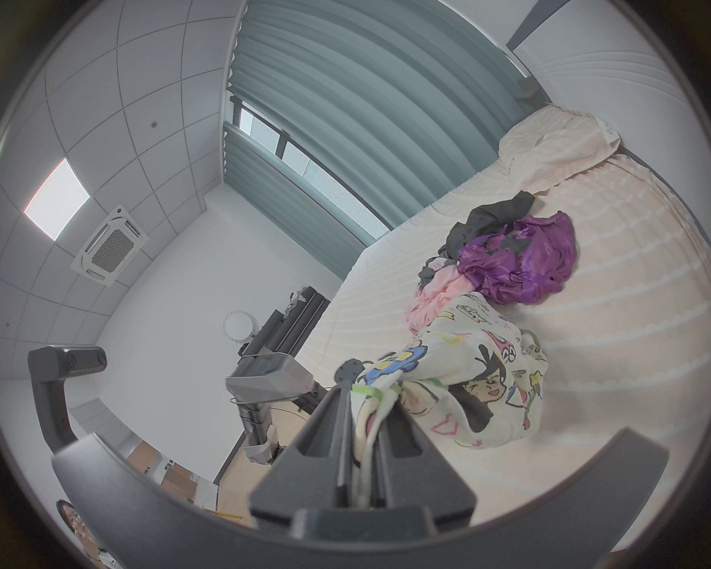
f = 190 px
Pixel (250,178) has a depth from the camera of 2.40 m.
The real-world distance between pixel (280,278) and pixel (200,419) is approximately 2.74 m.
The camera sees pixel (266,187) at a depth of 2.43 m.
